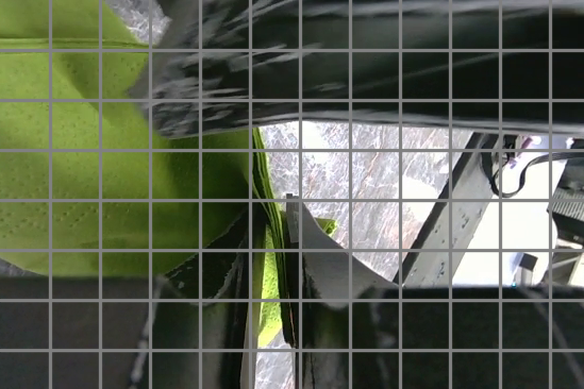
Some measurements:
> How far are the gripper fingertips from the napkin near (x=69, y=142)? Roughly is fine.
3 inches
